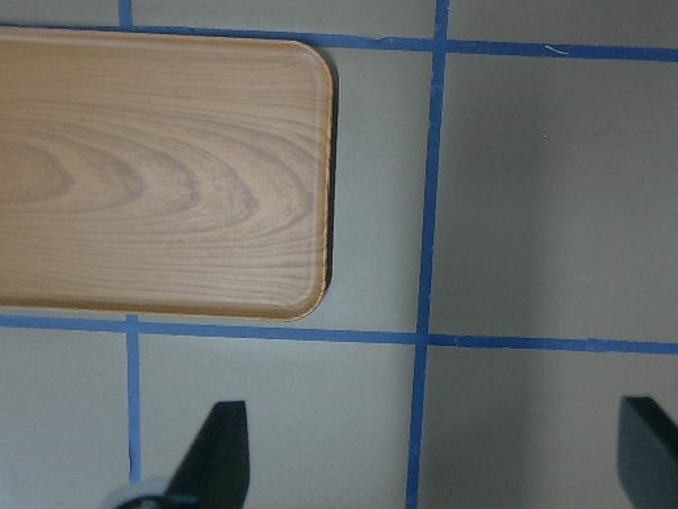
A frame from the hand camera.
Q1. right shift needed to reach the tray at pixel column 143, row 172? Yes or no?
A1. no

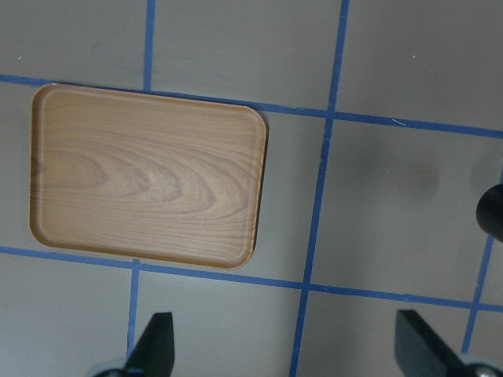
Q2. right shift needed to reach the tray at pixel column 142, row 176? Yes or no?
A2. no

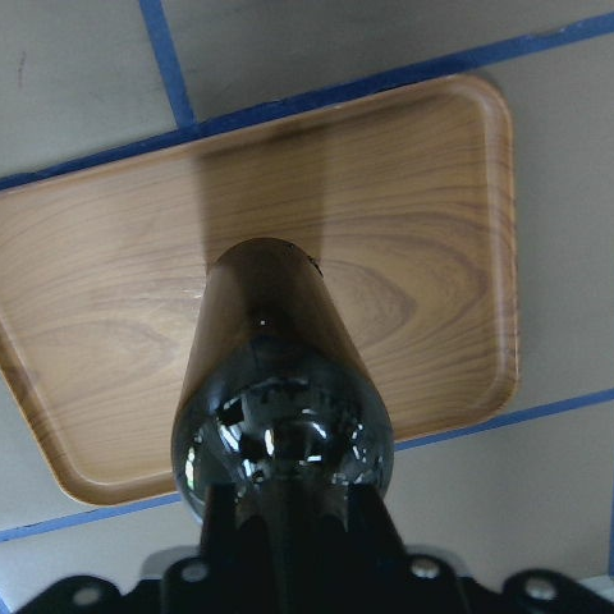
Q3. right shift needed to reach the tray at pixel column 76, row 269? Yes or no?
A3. no

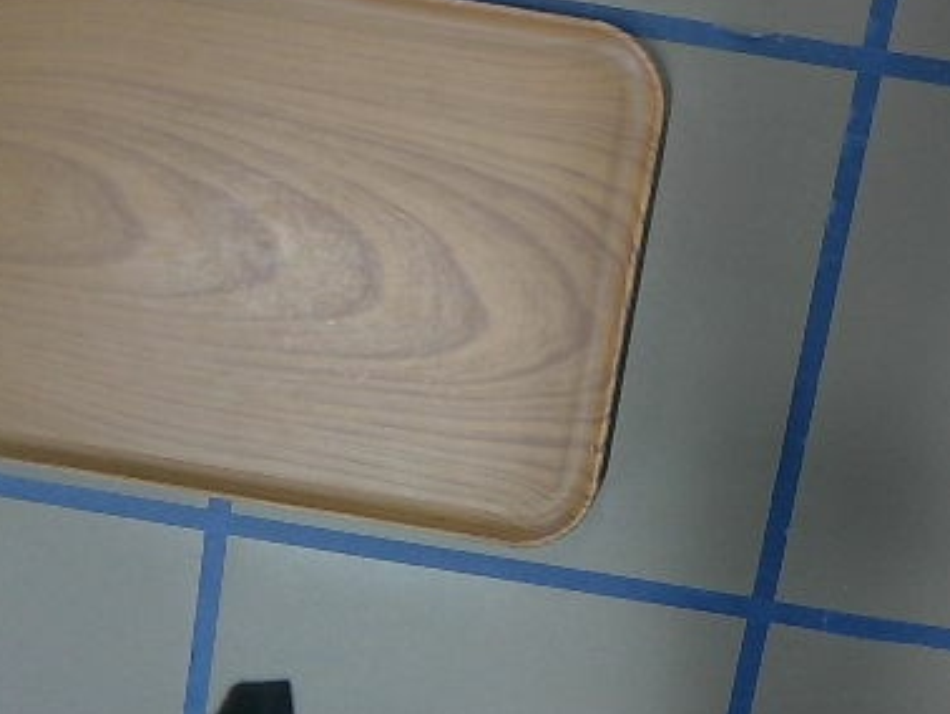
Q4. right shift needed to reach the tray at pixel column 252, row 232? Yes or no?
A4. no

